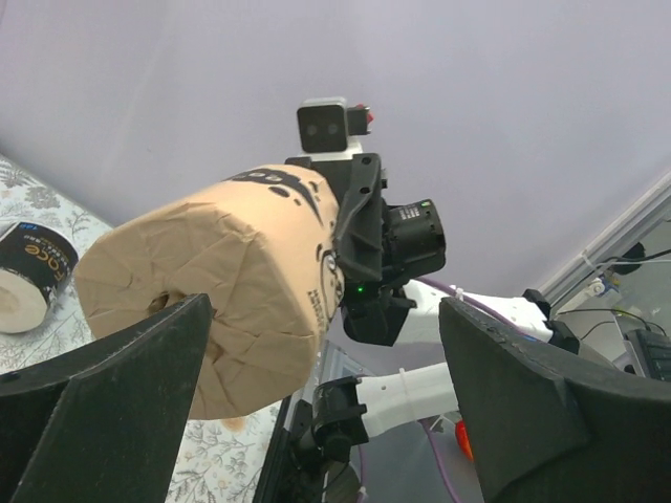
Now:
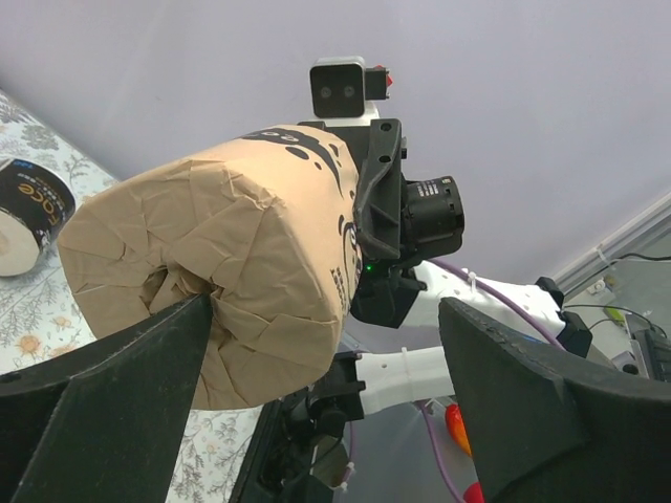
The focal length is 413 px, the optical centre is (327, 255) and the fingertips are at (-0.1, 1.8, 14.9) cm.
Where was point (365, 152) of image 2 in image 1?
[347, 184]
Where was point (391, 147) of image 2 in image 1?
[371, 179]
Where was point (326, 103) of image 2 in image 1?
[313, 139]
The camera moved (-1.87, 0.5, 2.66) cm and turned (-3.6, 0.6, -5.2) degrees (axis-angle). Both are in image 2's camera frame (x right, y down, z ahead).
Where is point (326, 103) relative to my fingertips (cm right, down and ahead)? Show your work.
Match in image 1: (313, 139)
Lens distortion: small
Corrected for the turn = (313, 139) rotated by (3.6, -0.6, 5.2) degrees = (320, 109)
Shift in x = 320 - 326 = -6 px, too small to triangulate
Depth: about 31.7 cm
Right of the camera = (x - centre x) * depth / focal length = (326 - 327) * 31.7 / 413 = -0.1 cm
Down from the camera = (y - centre y) * depth / focal length = (103 - 255) * 31.7 / 413 = -11.7 cm
From the fingertips = (right, down, depth) - fingertips = (-0.1, -11.7, 31.7) - (-0.1, 1.8, 14.9) = (0.0, -13.5, 16.8) cm
Is that point where the fingertips would close? no
